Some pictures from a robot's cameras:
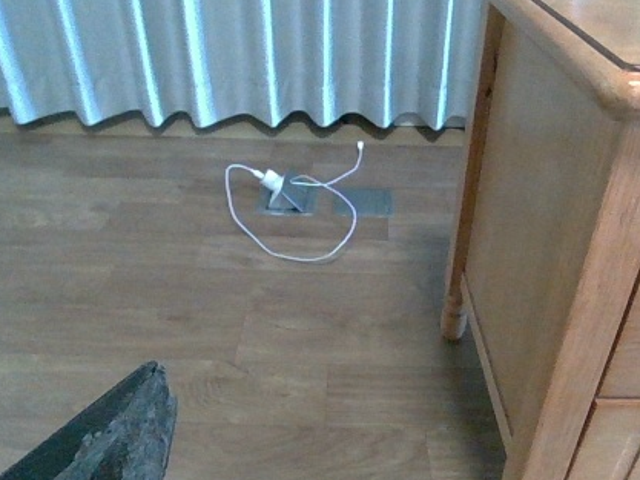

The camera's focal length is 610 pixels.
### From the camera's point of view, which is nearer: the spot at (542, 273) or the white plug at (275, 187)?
spot at (542, 273)

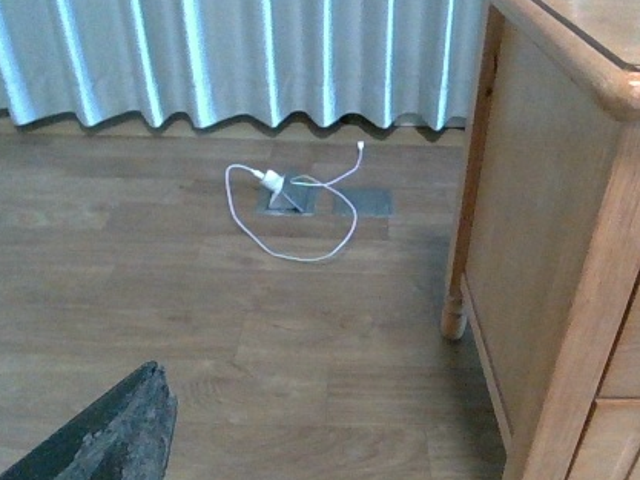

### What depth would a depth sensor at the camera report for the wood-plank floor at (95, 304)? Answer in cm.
99.0

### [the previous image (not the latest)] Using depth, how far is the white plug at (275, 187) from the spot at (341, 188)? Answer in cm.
14.4

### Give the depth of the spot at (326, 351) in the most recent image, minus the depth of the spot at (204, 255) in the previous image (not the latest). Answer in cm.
-21.2

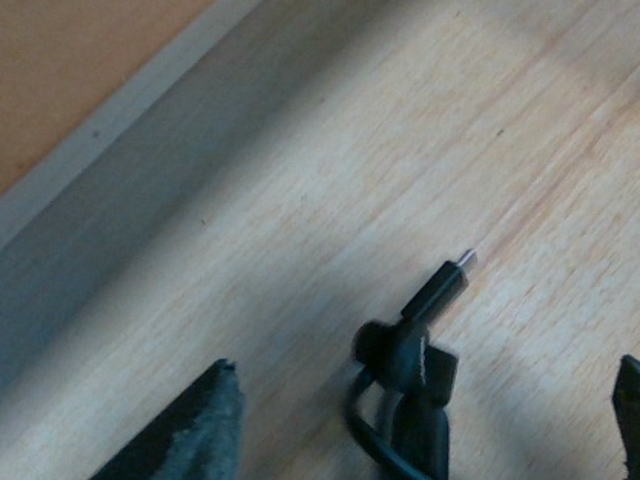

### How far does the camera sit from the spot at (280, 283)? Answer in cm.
20.1

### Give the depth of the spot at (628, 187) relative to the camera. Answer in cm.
18.8

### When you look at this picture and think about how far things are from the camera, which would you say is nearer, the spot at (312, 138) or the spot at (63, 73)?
spot at (63, 73)

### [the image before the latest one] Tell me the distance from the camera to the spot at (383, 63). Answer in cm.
146.0

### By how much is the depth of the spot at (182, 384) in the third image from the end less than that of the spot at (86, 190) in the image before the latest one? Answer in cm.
46.4

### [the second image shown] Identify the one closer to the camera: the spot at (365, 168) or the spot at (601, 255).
spot at (601, 255)

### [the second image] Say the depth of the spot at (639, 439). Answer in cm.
45.9

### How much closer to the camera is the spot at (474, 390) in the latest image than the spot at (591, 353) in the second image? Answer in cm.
24.0

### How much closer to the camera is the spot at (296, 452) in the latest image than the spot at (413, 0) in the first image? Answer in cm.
122.5

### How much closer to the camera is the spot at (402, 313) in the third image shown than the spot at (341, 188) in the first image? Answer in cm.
114.3

